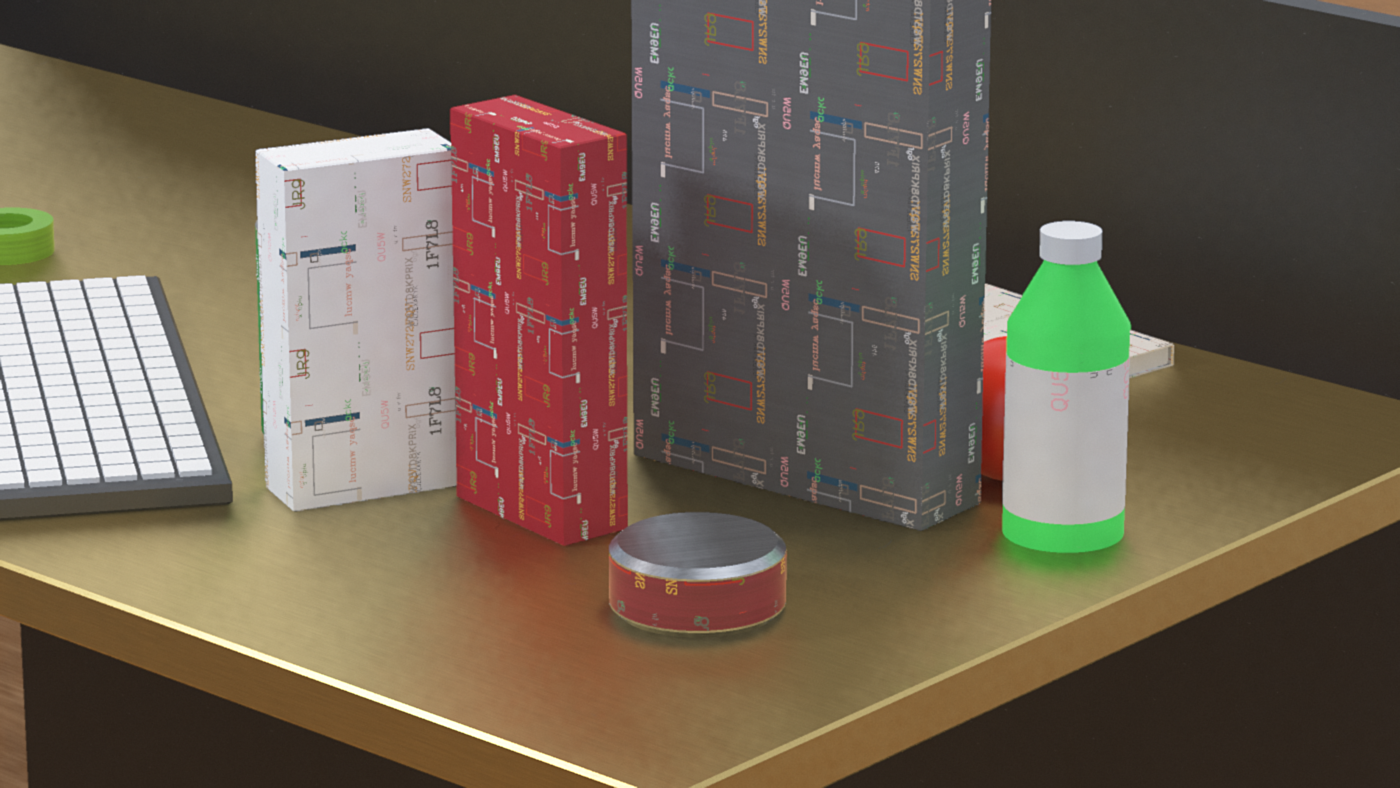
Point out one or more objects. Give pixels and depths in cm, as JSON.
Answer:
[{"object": "keyboard", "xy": [100, 403], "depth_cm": 252.2}, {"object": "box", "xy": [540, 317], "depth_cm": 234.1}]

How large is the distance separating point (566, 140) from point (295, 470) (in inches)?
9.23

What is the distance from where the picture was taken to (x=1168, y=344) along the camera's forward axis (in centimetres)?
263.3

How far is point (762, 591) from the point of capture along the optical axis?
2.25 m

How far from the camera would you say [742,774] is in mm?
2106

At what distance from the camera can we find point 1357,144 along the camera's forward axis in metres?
2.66

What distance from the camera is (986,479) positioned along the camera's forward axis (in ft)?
8.07

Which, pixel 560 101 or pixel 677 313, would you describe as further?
pixel 560 101

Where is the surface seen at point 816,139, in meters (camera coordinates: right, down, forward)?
(0.058, -0.127, 2.364)

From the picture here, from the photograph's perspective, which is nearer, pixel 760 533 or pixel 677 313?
pixel 760 533

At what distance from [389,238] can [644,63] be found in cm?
15.9

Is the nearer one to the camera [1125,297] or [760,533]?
[760,533]

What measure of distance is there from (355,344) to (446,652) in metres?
0.23

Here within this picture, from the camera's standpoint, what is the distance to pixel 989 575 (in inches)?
91.67

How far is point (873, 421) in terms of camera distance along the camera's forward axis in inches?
93.99

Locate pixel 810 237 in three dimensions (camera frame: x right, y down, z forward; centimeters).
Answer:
(5.5, -7.8, 238.2)

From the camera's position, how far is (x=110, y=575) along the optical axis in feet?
7.64

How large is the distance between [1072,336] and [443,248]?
1.068 ft
